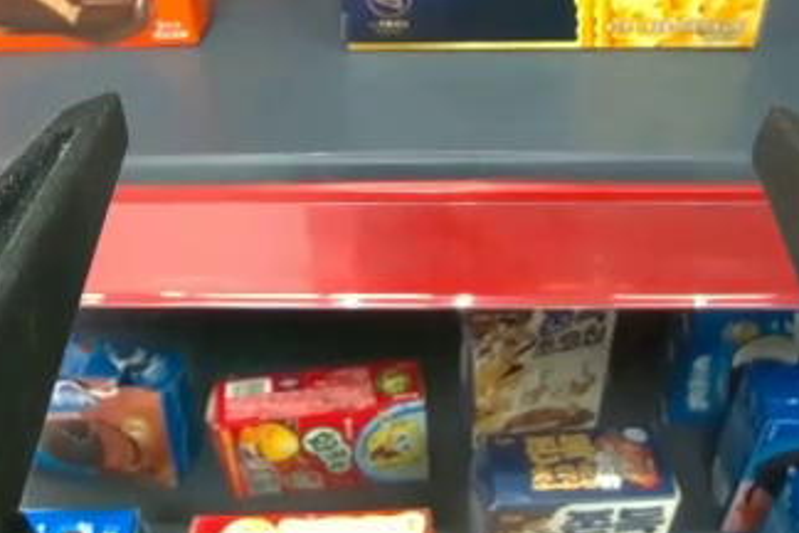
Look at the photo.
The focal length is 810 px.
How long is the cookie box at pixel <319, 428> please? ~152 mm
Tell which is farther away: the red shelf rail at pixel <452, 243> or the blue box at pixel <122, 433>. the blue box
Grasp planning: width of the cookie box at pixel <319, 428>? ~91 mm
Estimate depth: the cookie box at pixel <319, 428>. ~578 mm
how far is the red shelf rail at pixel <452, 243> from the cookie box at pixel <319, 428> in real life ~364 mm
